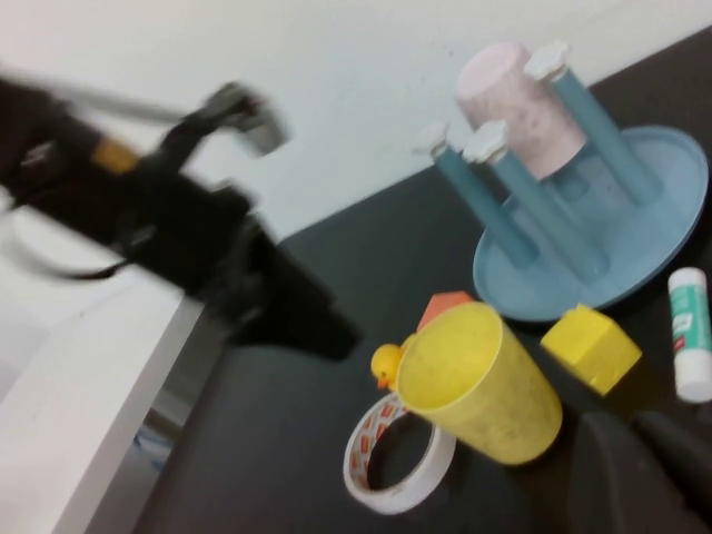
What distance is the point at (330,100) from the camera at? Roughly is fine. 0.64 metres.
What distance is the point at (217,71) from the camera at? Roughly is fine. 0.66 metres.
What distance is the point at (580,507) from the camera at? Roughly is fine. 0.11 metres.
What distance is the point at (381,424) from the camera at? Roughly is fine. 0.47 metres.
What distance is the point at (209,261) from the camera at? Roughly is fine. 0.31 metres.
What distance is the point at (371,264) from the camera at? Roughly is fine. 0.63 metres.
